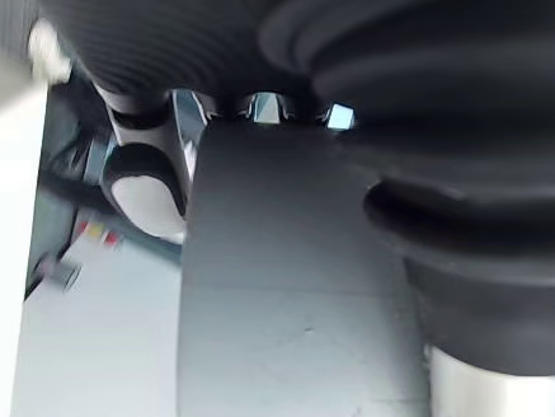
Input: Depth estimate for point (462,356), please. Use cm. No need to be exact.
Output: about 6 cm
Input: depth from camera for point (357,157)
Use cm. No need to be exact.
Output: about 7 cm
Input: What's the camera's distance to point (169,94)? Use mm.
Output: about 105 mm
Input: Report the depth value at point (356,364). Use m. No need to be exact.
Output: about 0.08 m
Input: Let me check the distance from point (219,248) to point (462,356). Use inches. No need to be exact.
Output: about 2 in
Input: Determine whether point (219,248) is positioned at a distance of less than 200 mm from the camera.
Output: yes
